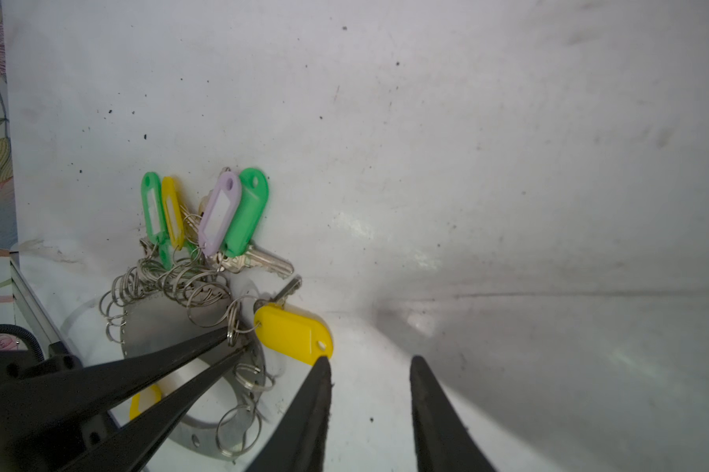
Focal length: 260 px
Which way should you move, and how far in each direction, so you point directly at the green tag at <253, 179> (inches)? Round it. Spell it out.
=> left two inches / up two inches
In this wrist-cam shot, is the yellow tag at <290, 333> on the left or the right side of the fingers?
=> left
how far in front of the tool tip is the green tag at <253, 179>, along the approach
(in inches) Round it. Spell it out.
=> three inches
